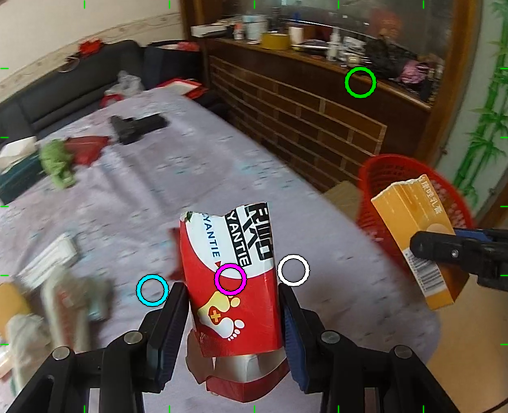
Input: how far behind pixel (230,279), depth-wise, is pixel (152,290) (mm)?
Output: 152 millimeters
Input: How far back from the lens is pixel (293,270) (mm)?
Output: 272 millimeters
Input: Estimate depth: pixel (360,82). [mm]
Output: 564 millimeters
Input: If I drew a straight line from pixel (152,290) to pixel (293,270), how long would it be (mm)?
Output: 160 millimeters
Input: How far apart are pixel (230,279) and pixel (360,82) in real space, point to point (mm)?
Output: 660 millimeters
